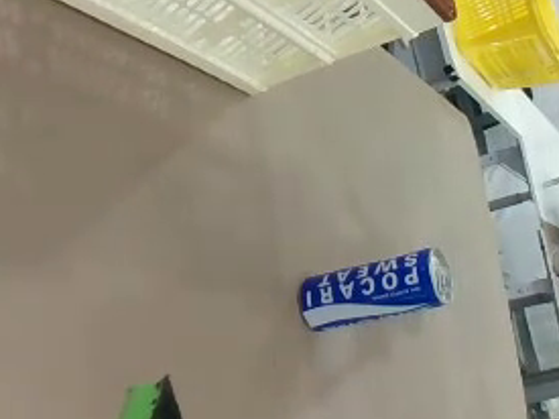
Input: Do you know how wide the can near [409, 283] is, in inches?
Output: 2.0
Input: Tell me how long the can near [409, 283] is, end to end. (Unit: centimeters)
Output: 13.6
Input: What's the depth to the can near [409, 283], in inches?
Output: 24.2
